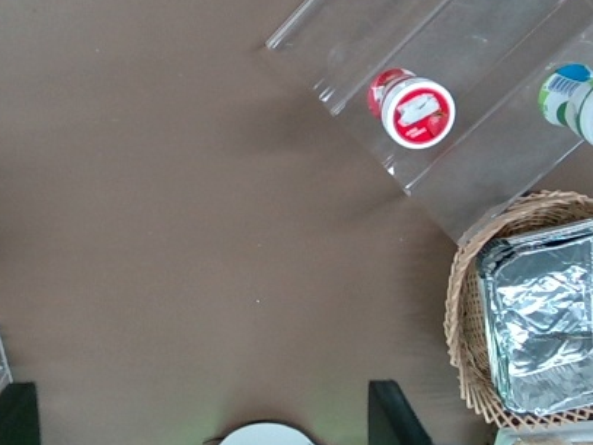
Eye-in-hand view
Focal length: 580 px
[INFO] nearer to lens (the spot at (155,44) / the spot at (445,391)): spot at (155,44)
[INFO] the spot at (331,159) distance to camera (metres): 0.630
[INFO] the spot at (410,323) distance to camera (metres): 0.727
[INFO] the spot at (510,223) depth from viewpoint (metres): 0.632
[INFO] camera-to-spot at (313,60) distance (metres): 0.587
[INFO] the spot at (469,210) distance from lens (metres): 0.627
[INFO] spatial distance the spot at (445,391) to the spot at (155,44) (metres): 0.554
